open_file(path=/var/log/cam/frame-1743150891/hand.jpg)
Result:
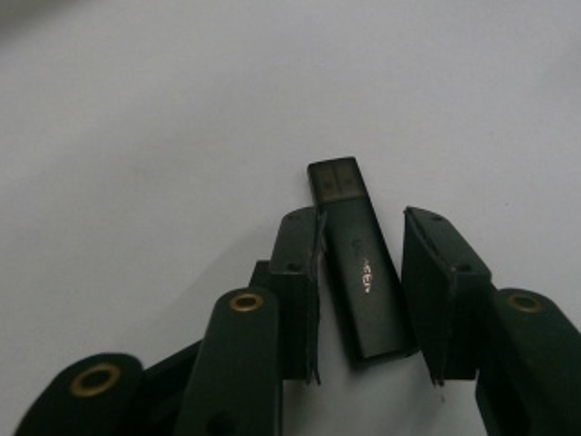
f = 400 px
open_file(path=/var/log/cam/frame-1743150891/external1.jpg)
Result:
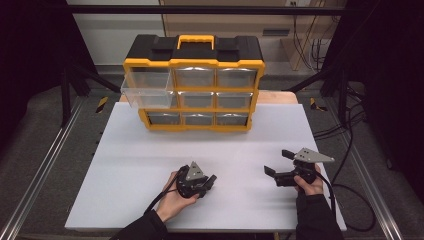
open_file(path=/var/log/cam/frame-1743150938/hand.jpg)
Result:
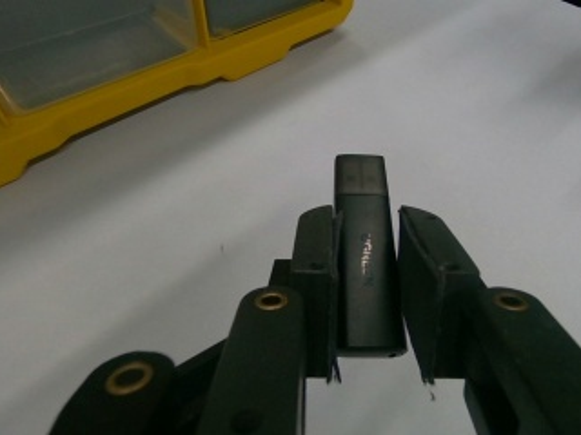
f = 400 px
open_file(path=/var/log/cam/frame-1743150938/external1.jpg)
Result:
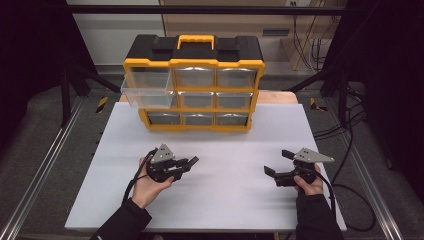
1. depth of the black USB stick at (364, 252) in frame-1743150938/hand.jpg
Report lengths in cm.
9.2
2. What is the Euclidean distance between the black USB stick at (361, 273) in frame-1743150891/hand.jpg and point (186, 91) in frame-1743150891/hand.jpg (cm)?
10.0
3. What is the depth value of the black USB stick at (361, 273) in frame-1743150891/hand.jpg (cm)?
9.0
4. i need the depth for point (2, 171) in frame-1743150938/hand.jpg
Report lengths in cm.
21.3
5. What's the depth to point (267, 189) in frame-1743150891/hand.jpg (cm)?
12.7
